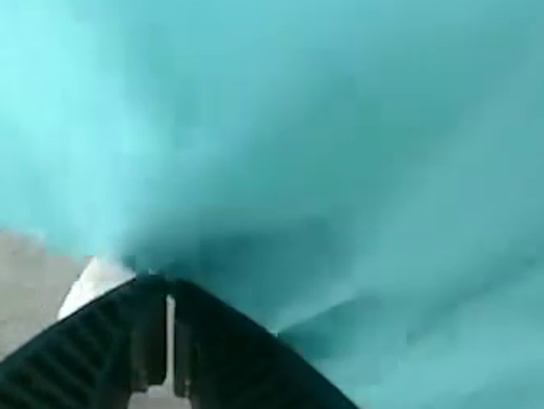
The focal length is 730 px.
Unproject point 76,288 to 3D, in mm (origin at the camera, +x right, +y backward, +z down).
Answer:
(-40, -147, 17)

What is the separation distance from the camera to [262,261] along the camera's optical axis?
5.09 inches

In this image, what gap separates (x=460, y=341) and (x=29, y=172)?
0.270ft

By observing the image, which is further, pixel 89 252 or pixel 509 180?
pixel 89 252

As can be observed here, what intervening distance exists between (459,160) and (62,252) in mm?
77

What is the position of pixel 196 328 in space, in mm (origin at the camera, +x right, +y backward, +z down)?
(-12, -115, 20)

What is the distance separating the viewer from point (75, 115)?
112 millimetres

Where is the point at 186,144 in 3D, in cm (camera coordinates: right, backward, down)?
(-1.3, -11.2, -0.9)

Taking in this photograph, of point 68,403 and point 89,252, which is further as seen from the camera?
point 89,252

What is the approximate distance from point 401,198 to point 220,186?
28mm

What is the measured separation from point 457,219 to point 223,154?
37 millimetres

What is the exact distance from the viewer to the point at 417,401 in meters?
0.153

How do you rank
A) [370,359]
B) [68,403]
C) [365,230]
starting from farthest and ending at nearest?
1. [370,359]
2. [365,230]
3. [68,403]

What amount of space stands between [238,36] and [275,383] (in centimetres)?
4.8

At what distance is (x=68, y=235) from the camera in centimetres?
13.4

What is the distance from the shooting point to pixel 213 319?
0.118 metres

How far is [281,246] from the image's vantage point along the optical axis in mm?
125

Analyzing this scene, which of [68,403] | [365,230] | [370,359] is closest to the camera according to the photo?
[68,403]

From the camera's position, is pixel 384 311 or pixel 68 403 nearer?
pixel 68 403

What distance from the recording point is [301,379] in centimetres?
10.4

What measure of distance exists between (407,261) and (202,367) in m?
0.038

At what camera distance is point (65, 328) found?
0.111 meters

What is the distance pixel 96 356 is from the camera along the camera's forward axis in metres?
0.106
